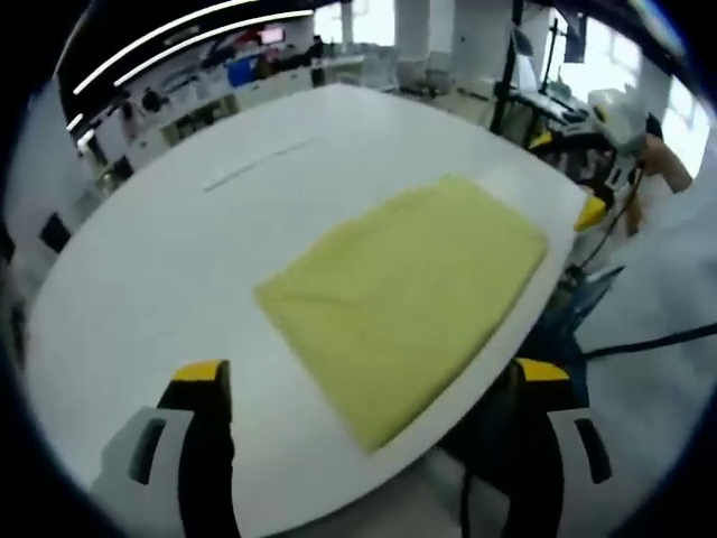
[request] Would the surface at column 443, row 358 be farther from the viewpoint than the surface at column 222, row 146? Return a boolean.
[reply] False
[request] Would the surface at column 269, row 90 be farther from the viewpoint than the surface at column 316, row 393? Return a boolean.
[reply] True
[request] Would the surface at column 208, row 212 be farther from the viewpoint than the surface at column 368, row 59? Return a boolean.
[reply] False
